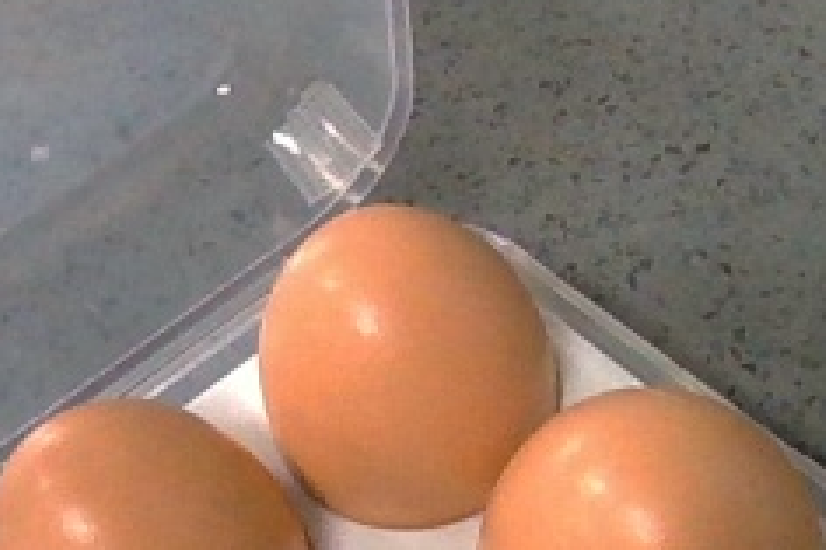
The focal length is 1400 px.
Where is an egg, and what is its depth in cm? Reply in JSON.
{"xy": [407, 369], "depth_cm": 17.4}
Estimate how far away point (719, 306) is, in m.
0.24
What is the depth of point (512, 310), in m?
0.18
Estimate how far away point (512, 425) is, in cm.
17.9
